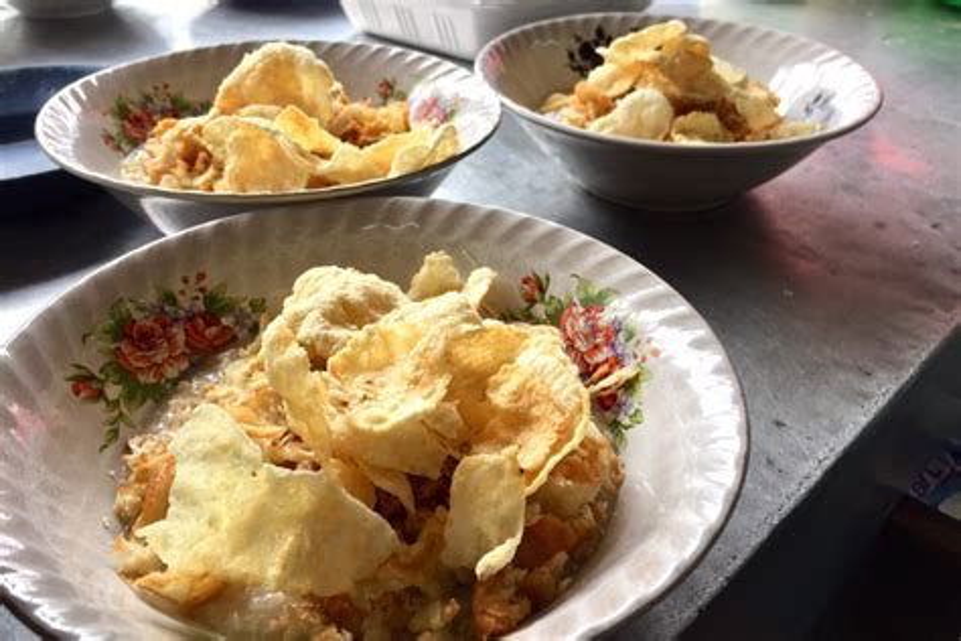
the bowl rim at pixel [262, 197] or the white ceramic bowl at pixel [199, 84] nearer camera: The bowl rim.
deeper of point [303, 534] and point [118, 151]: Point [118, 151].
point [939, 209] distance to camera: 0.61 m.
